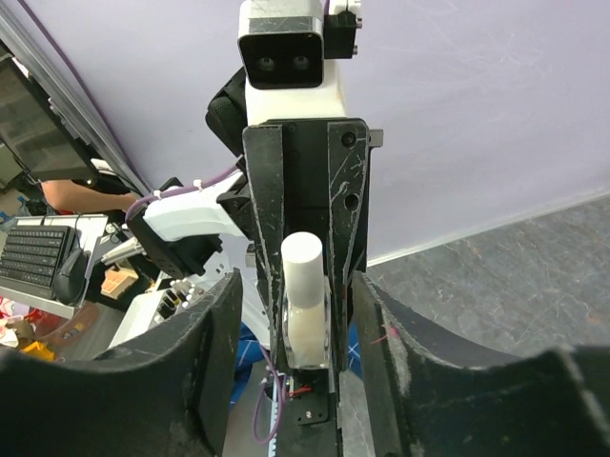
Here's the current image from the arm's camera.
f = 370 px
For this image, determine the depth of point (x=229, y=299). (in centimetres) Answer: It's about 11.9 centimetres away.
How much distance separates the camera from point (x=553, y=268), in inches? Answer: Around 27.2 inches.
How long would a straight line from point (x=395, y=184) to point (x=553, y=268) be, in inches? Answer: It comes to 13.6 inches.
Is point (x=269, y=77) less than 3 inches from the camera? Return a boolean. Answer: false
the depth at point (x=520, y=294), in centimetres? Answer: 68.0 centimetres or so.
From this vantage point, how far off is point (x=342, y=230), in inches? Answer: Somewhere near 7.5 inches.
